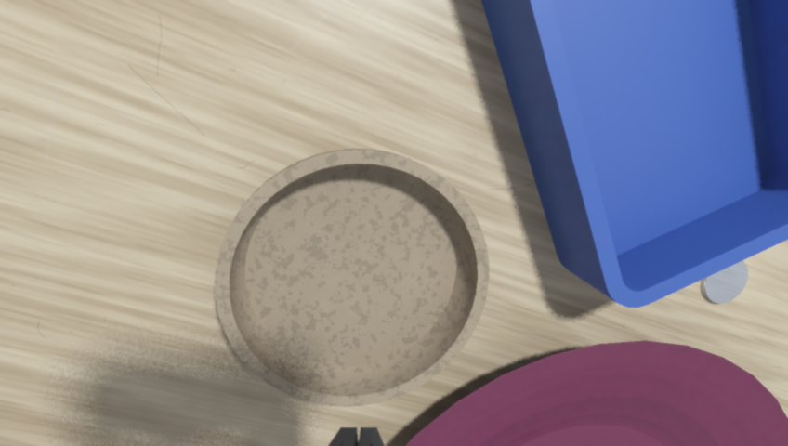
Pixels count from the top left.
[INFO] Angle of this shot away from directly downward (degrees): 18 degrees
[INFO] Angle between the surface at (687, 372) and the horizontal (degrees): 16 degrees
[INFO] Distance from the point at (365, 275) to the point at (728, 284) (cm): 16 centimeters
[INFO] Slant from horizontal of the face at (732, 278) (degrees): 0 degrees
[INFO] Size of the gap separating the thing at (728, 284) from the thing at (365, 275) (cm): 11 centimeters
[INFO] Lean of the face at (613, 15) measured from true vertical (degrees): 90 degrees
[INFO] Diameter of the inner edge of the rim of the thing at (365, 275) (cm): 8 centimeters
